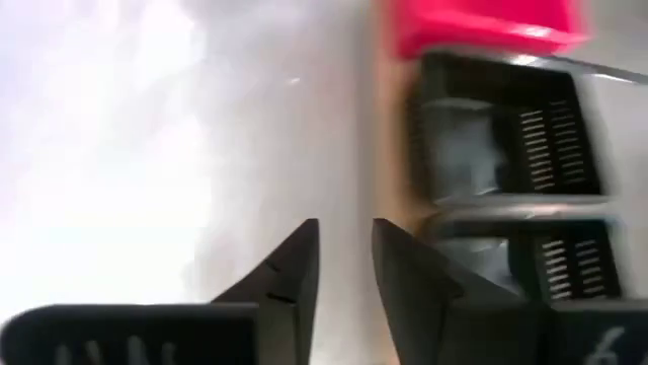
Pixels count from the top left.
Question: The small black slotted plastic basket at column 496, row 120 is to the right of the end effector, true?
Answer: Yes.

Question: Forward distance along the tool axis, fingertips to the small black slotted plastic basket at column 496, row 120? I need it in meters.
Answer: About 0.205 meters.

